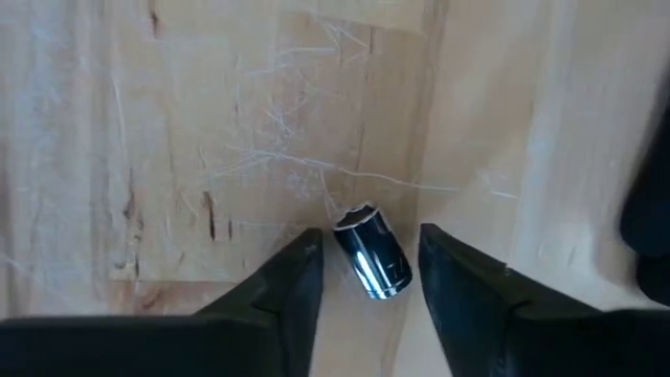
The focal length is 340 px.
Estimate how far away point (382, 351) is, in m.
0.122
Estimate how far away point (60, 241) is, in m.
0.096
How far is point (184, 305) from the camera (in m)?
0.106
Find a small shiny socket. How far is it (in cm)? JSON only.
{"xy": [373, 252], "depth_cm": 9.9}
